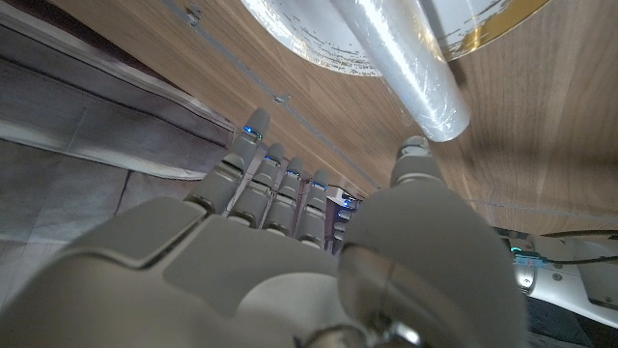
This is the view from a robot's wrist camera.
Depth reading at the roll at (406, 62)?
[A] 100 millimeters [B] 176 millimeters
[B]
the spot at (137, 77) further than 900 millimeters from cam
[A] No [B] Yes
[A]
How far into the scene is the spot at (346, 96), counting from the camera?
[A] 666 millimeters [B] 330 millimeters
[B]
What's the depth to the spot at (318, 87)?
[A] 335 millimeters [B] 153 millimeters [C] 32 millimeters [D] 70 millimeters
[A]
The spot at (457, 183) is less than 830 millimeters from camera, true?
[A] Yes [B] No
[A]
Which has more distance from the camera: the spot at (82, 62) or the spot at (330, 24)?
[A] the spot at (82, 62) [B] the spot at (330, 24)
[A]
How far away does the spot at (181, 61) sit from the point where this was shot?
[A] 207 millimeters [B] 411 millimeters
[B]
